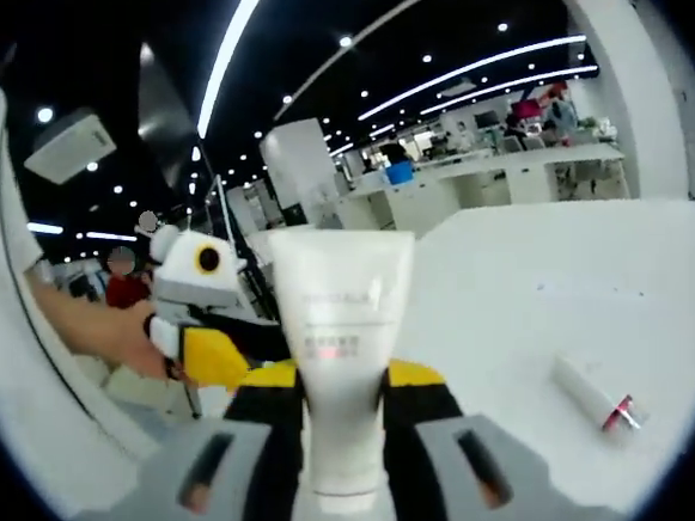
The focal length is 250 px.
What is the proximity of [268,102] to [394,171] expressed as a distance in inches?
95.12

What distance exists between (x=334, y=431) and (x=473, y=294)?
0.437 meters

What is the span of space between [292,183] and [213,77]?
2.771m

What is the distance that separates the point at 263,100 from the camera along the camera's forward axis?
3.239 m

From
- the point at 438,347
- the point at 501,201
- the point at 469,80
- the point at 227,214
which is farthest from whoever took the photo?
the point at 469,80

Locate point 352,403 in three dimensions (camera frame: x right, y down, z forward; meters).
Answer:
(0.002, 0.061, 0.094)

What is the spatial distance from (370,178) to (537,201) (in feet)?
7.446

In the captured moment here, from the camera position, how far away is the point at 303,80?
3035 millimetres

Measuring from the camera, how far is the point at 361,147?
5464 millimetres

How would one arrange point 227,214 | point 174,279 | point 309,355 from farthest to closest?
1. point 227,214
2. point 174,279
3. point 309,355

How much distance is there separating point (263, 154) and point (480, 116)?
4.743 metres

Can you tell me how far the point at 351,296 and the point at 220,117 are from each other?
4360mm

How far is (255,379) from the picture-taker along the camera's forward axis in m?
0.084

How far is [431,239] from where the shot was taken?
82.5cm

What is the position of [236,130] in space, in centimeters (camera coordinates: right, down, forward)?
(-206.4, -239.4, 386.7)

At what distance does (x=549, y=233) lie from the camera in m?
0.519

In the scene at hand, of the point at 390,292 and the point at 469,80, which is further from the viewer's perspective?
the point at 469,80

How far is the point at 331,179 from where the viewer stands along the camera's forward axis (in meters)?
3.931

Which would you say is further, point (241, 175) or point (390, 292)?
point (241, 175)

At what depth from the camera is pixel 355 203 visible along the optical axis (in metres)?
3.758

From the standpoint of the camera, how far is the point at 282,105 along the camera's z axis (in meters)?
3.622

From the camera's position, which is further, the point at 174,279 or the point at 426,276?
the point at 426,276

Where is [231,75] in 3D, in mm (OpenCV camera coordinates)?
(-1465, -2322, 2269)
